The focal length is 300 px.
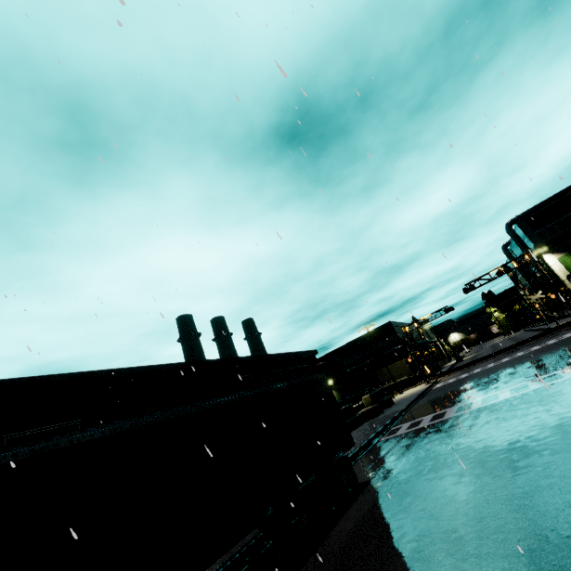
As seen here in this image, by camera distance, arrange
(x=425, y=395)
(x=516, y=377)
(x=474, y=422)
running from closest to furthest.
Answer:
(x=474, y=422)
(x=516, y=377)
(x=425, y=395)

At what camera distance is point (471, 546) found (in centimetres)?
494

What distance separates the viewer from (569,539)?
13.8 feet

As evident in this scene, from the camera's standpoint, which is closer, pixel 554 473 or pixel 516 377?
pixel 554 473

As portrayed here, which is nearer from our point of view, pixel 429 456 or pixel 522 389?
pixel 429 456

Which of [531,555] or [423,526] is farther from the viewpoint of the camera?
[423,526]

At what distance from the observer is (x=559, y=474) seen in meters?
5.90

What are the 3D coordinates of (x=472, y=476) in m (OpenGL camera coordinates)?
(4.74, -4.84, -7.46)

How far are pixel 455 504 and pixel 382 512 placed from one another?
1.96 m

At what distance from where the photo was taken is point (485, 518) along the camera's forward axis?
5535mm

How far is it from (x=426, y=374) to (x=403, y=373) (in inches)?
429

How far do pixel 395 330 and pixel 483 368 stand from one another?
68.5 feet

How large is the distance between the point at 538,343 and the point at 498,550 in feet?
123

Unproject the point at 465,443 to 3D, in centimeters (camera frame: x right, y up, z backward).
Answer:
(623, -545, -1017)

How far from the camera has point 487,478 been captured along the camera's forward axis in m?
7.01

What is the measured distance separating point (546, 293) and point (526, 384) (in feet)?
170

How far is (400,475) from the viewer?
9.75 meters

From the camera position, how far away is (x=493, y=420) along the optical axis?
37.5 feet

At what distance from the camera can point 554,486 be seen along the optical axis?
18.4ft

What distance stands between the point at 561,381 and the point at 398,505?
34.6 ft

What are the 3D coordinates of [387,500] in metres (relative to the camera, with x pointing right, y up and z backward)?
(2.87, -6.00, -8.22)

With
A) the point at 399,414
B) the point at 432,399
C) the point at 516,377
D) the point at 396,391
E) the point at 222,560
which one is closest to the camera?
the point at 222,560

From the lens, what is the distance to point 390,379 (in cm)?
4674
